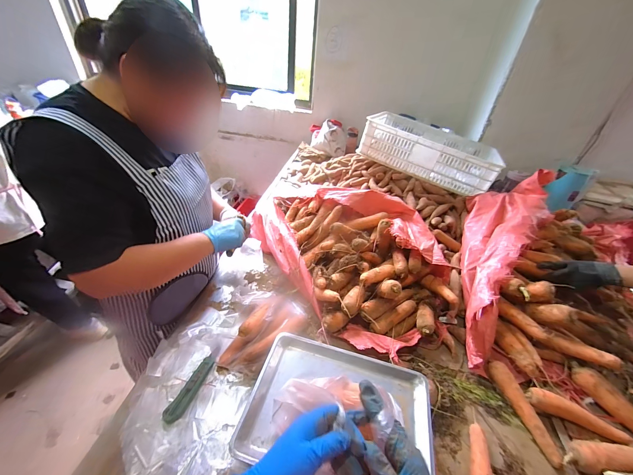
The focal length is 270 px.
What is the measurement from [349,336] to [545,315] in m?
0.516

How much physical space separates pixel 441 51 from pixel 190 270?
5.882 ft

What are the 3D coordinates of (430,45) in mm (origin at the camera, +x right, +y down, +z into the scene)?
(670, -1125, 1564)

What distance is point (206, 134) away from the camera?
72.1cm

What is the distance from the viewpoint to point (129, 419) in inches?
21.49

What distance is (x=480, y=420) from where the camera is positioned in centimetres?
60.3

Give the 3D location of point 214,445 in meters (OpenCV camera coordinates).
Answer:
(-0.199, 0.406, 0.522)

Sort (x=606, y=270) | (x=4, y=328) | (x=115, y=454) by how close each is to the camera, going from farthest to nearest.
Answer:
(x=4, y=328) > (x=606, y=270) > (x=115, y=454)

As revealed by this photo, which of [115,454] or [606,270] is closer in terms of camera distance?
[115,454]

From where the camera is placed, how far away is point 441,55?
1.564 metres

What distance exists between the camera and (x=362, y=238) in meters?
0.889

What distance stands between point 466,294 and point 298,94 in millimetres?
1730

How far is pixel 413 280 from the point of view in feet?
2.746

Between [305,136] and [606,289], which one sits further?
[305,136]

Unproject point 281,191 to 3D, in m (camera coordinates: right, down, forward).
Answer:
(-0.187, -0.246, 1.416)

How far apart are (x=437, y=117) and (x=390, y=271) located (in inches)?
52.92

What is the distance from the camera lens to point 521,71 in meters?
1.360

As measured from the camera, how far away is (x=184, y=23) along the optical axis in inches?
19.24

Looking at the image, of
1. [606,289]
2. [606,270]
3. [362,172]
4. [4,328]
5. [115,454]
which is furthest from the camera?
[4,328]

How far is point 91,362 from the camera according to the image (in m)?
1.451

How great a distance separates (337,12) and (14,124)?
1.658 m

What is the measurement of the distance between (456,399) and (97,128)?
3.204 feet
